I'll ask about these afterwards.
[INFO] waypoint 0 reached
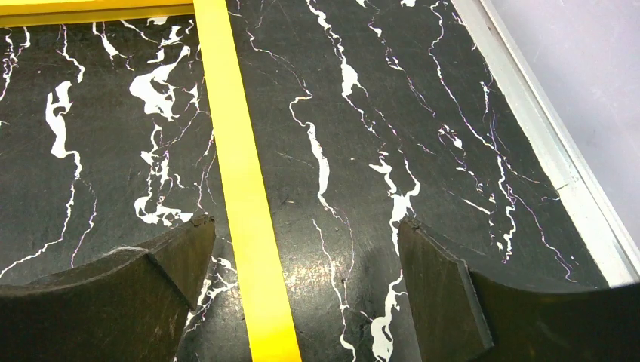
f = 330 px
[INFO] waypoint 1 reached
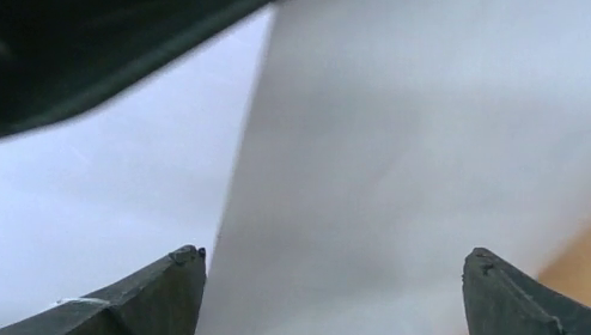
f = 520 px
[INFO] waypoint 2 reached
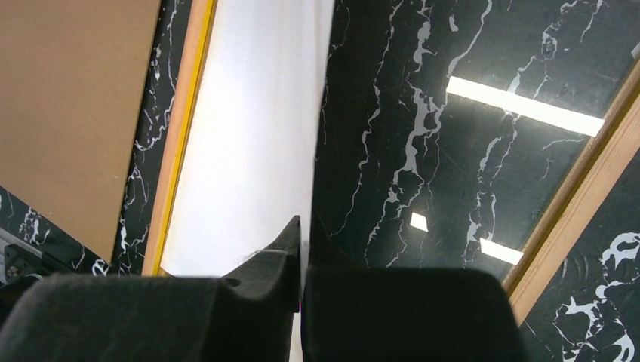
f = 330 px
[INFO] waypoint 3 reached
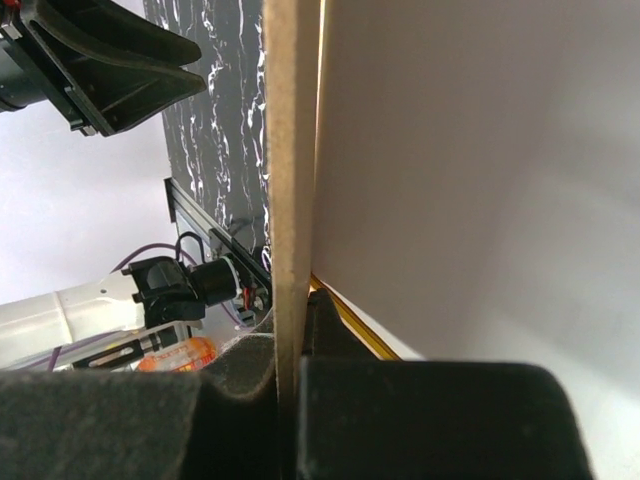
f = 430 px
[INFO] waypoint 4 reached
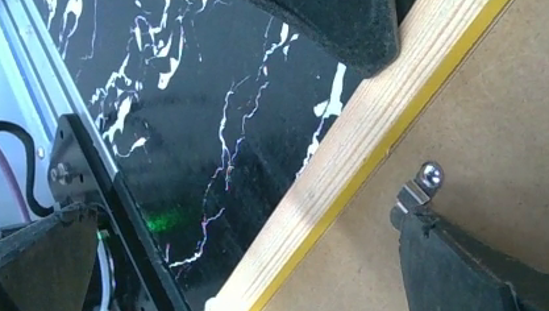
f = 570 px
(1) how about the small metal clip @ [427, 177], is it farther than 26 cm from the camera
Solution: no
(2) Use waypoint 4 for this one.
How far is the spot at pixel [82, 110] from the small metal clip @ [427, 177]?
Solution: 26.8 cm
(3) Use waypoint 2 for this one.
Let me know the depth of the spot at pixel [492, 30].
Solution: 21.9 cm
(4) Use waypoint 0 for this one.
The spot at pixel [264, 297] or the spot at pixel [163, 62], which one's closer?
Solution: the spot at pixel [264, 297]
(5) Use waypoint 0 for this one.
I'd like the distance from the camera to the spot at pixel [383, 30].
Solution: 24.8 cm
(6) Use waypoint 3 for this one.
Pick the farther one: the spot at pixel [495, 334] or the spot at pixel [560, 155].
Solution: the spot at pixel [495, 334]
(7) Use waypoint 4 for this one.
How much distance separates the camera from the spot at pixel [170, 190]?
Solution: 28.2 cm
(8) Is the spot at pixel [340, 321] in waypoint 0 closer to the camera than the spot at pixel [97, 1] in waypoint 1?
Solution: no
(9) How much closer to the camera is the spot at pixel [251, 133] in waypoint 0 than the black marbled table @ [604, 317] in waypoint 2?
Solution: 4.6 cm
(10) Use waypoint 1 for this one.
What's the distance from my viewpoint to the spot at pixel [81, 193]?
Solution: 53.4 cm
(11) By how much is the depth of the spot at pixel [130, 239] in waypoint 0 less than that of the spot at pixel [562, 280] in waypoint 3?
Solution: 4.4 cm
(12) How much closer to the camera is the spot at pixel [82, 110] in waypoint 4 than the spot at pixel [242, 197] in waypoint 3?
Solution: 19.1 cm
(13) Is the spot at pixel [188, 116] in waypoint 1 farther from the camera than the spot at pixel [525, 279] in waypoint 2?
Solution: yes
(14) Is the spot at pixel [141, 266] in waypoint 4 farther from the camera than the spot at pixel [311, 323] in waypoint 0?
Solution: yes
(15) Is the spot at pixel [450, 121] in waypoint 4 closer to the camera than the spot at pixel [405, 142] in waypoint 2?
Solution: yes
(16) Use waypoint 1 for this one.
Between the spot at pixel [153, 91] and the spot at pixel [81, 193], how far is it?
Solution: 12.9 cm
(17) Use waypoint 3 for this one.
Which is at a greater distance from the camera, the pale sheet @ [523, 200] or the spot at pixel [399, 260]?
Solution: the spot at pixel [399, 260]
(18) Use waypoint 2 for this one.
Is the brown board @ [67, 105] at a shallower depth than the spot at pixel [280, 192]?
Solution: no
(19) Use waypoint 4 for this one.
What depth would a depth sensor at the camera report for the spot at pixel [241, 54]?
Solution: 22.3 cm
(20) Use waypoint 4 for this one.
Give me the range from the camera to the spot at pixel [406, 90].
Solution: 14.2 cm
